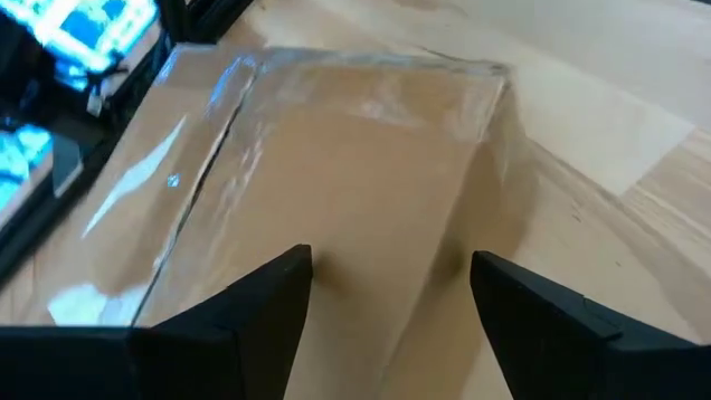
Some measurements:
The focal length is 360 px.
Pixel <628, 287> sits 14.6 cm from the camera.
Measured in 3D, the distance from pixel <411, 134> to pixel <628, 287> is 11.3 cm.
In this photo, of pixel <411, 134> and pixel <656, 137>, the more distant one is pixel <656, 137>.
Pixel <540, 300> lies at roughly 7.1 cm from the camera.
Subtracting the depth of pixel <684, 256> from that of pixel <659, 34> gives 3.4 cm.
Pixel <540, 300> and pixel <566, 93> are 15.7 cm apart.
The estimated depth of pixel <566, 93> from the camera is 18.8 cm.
